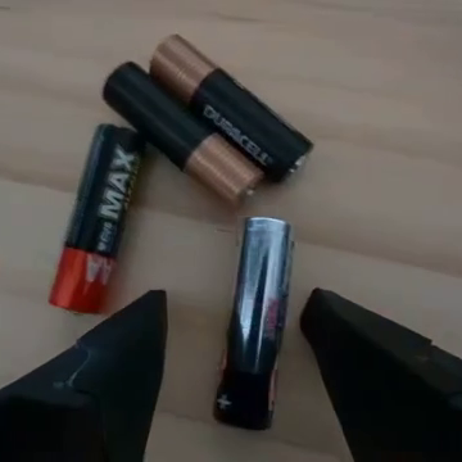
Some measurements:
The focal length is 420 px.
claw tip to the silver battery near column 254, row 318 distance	0.9 centimeters.
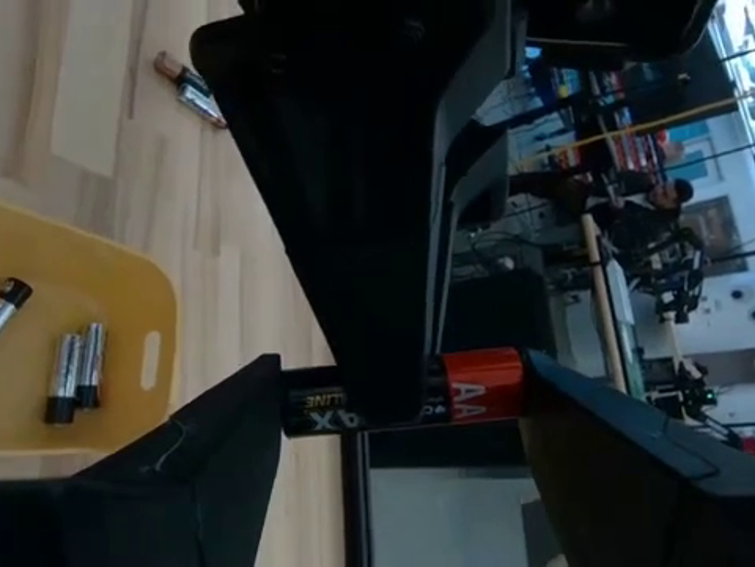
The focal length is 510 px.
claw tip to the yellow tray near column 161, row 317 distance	21.9 centimeters.
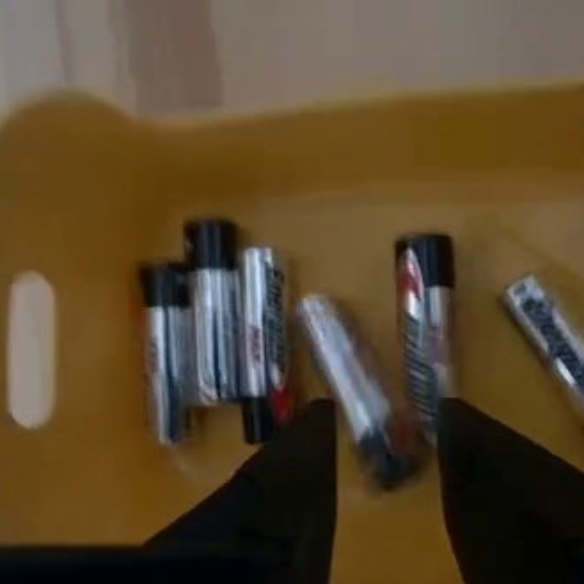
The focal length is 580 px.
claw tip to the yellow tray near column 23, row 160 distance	8.8 centimeters.
